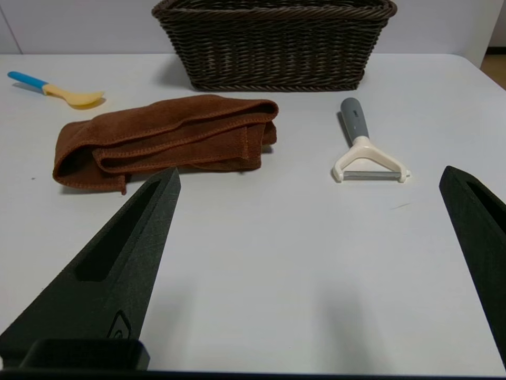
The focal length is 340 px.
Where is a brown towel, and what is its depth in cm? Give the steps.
Location: (203, 131)
Opposite edges: (54, 163), (272, 123)
Size in pixels = sqrt((272 - 54)**2 + (163 - 123)**2) = 222 px
True size ~ 18.6 cm
Distance = focal length * true size / size in pixels = 340 * 18.6 / 222 = 28.5 cm
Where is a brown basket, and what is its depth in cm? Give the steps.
Location: (256, 45)
Opposite edges: (173, 45), (373, 45)
Size in pixels = 373 - 173 = 200 px
True size ~ 25.4 cm
Distance = focal length * true size / size in pixels = 340 * 25.4 / 200 = 43.2 cm
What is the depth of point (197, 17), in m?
0.408
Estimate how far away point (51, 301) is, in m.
0.072
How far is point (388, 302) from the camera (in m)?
0.218
